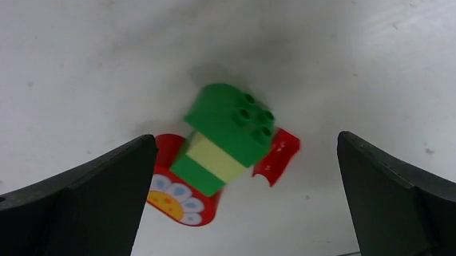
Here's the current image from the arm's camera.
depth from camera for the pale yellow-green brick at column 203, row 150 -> 17.9 centimetres
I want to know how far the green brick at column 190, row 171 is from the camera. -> 18.9 centimetres
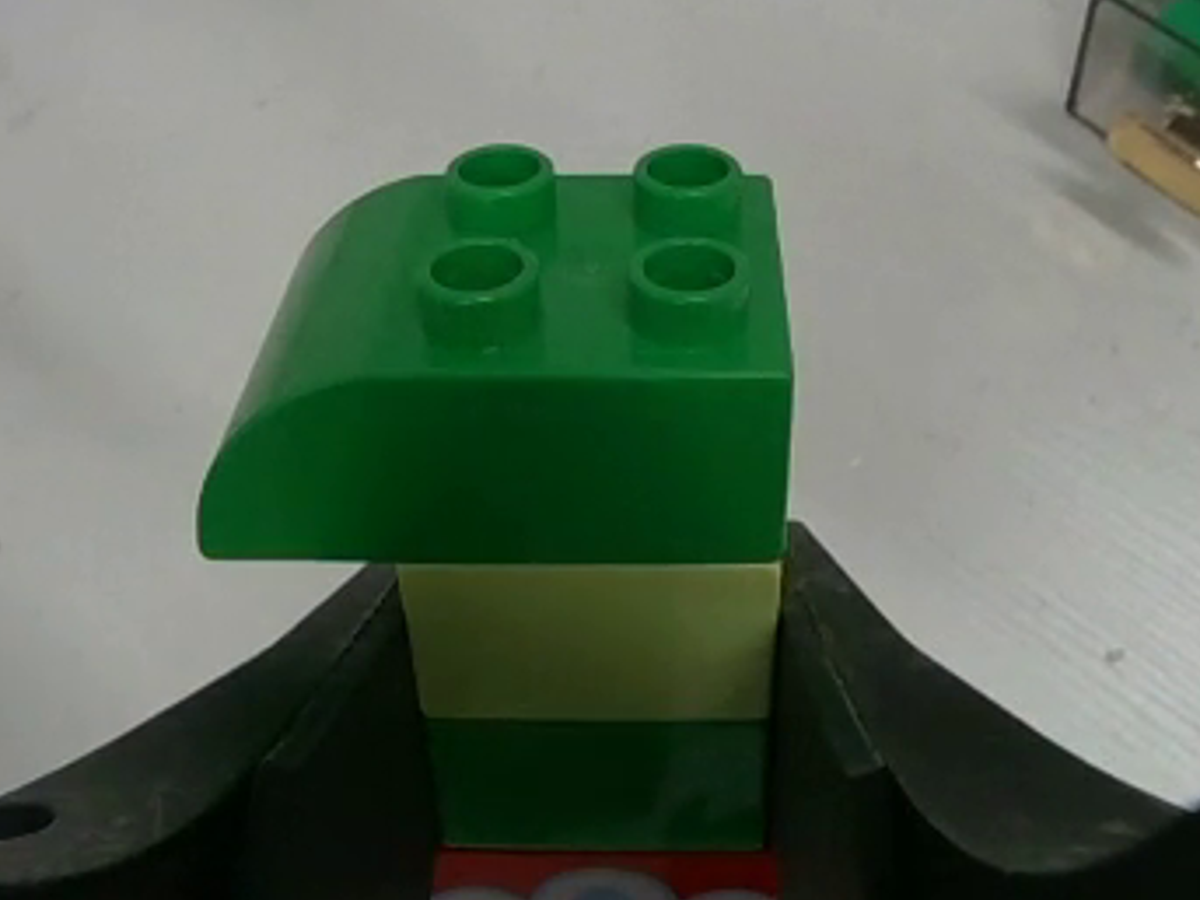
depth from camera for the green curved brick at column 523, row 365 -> 10.6 centimetres
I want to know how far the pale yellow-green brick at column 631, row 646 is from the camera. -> 12.0 centimetres
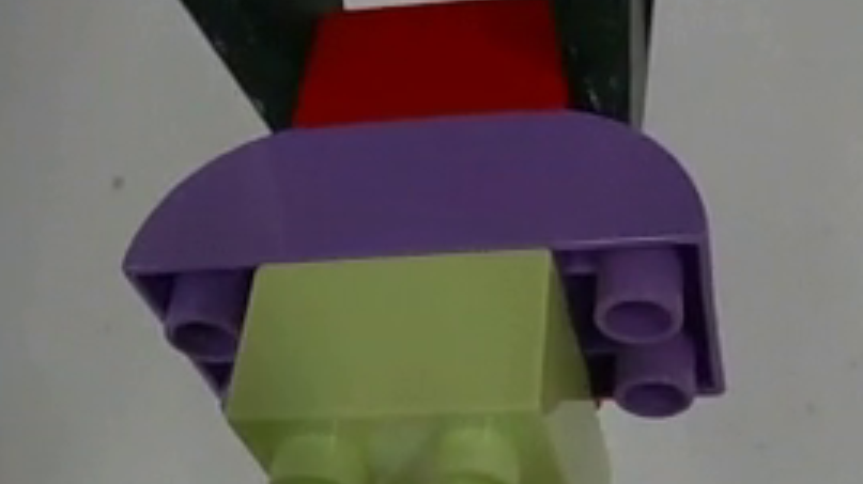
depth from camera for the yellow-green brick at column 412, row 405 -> 12.4 centimetres
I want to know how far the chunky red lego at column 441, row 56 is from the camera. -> 15.0 centimetres
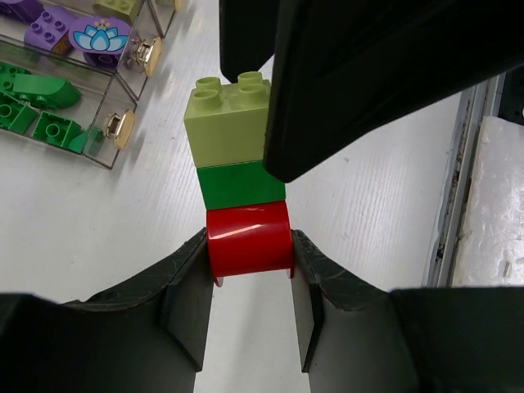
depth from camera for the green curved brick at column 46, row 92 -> 31.0 centimetres
